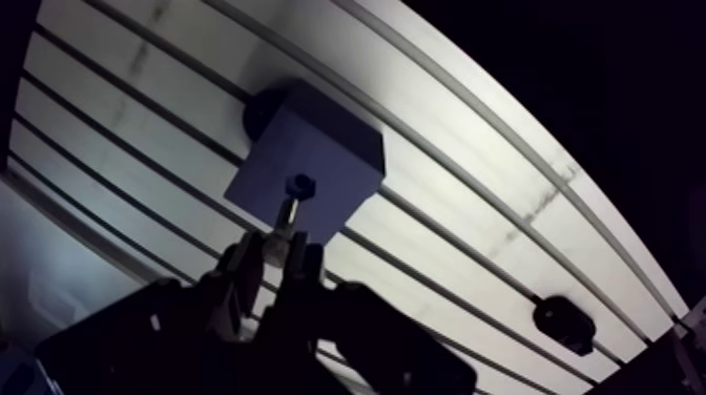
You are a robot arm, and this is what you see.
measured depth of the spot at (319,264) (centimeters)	15.1
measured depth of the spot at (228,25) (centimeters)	25.9
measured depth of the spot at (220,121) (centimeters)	29.9
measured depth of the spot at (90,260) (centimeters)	36.6
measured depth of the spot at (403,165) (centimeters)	31.0
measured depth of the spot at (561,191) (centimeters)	31.6
